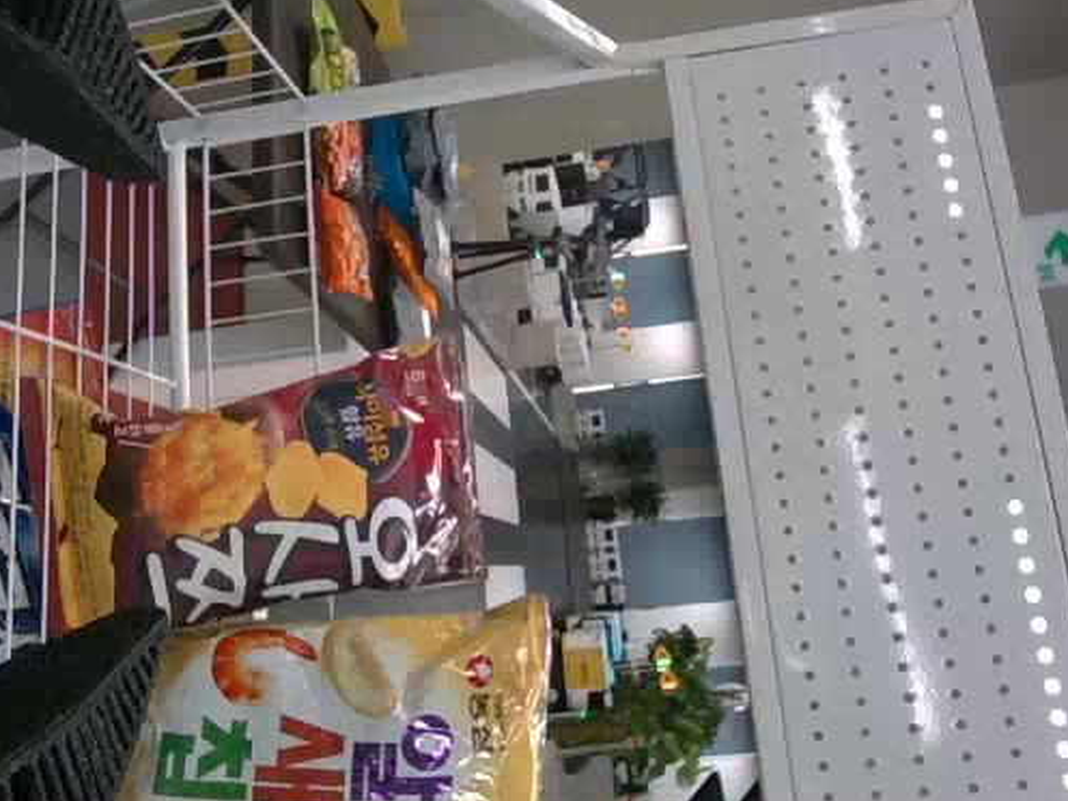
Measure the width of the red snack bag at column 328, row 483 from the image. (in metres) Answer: about 0.114 metres
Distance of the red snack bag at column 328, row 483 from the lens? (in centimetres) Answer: about 47.6 centimetres
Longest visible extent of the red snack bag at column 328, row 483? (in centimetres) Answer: about 21.3 centimetres
